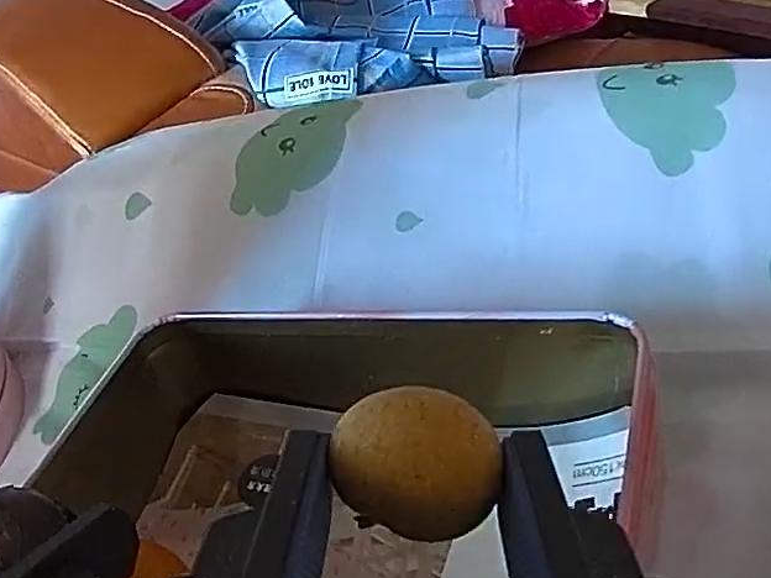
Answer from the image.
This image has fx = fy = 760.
The yellow-brown round fruit at (415, 457) measures 27 mm across.
